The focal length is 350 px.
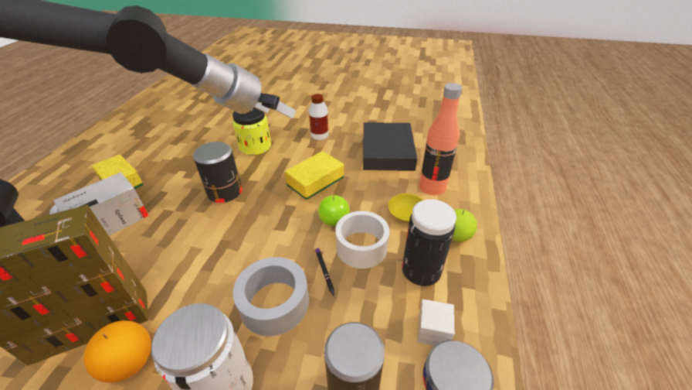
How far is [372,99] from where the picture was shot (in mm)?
1088

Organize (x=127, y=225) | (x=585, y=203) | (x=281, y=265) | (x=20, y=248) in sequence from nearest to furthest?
(x=20, y=248), (x=281, y=265), (x=127, y=225), (x=585, y=203)

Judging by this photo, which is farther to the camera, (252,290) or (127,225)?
(127,225)

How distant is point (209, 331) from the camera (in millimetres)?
369

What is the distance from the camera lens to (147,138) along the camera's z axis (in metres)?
0.926

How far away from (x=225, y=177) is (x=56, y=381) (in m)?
0.392

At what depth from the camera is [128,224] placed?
683 mm

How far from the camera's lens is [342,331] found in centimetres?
39.2

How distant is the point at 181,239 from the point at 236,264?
131 millimetres

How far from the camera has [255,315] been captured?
488 millimetres

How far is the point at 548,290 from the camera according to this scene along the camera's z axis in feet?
5.021

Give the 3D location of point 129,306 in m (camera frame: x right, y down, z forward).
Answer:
(-0.312, 0.161, 0.500)

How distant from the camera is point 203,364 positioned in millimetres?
347

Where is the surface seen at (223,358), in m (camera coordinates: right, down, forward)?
(-0.129, 0.172, 0.366)

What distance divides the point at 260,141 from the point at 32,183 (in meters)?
0.516

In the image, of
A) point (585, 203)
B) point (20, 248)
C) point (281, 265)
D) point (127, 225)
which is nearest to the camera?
point (20, 248)

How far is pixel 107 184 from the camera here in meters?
0.662

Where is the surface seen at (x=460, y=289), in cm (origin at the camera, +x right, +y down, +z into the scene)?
(18.9, 15.5, 57.3)

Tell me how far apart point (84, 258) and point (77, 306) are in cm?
8.7

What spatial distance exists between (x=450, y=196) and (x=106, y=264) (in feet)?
2.020

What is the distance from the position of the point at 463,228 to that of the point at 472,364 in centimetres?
23.1

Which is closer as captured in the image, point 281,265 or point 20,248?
point 20,248

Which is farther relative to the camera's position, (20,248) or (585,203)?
(585,203)
